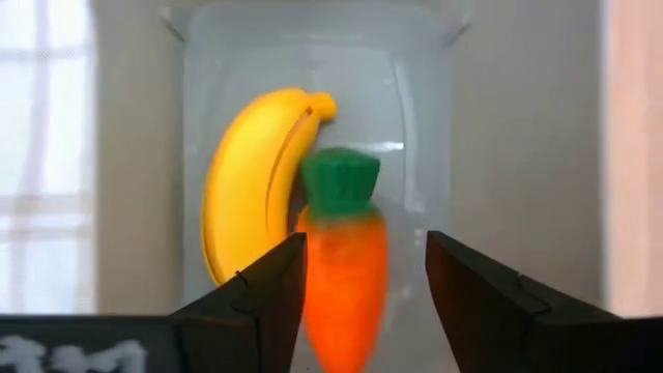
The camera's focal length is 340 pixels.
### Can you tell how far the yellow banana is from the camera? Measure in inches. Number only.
4.8

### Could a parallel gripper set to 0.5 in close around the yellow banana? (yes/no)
No.

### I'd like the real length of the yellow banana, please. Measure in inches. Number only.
3.2

